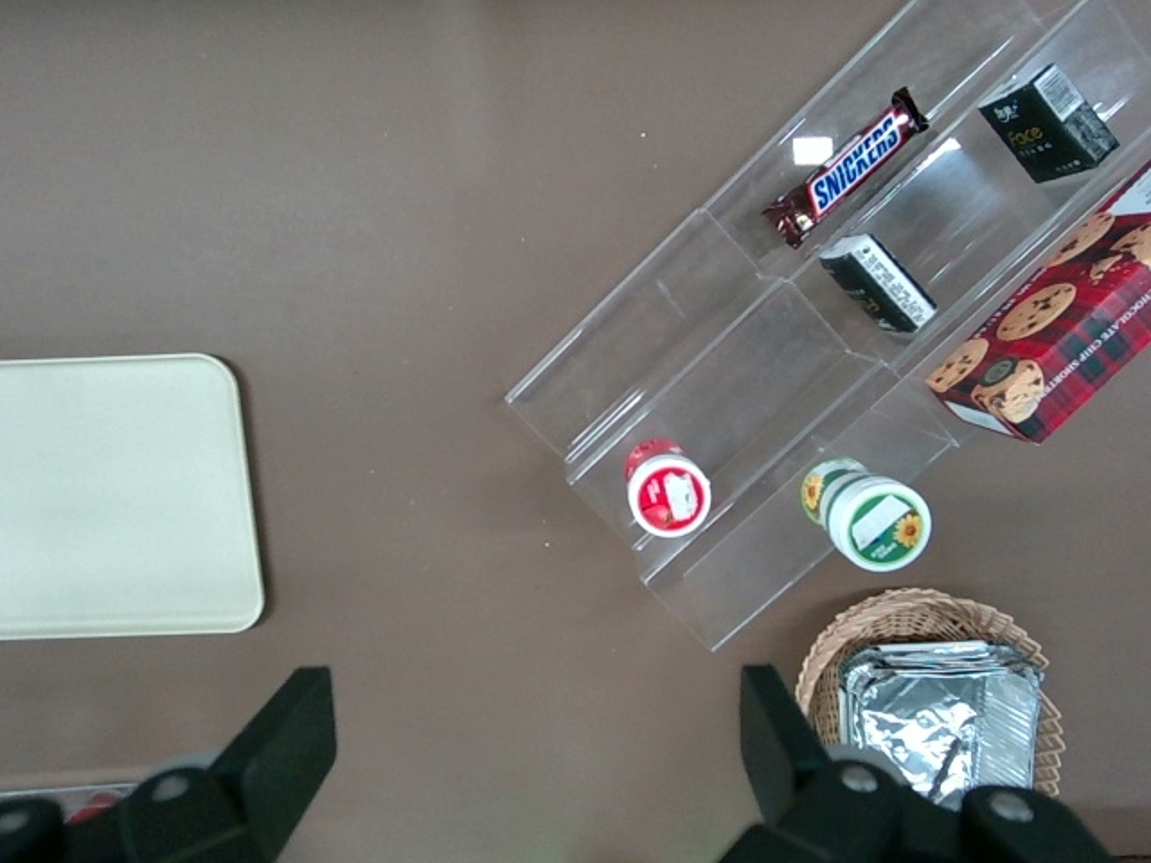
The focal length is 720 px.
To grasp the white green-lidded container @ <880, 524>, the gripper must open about 46mm.
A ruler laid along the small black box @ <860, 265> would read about 78mm.
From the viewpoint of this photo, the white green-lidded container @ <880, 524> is 382mm away.
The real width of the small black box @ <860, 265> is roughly 40mm.
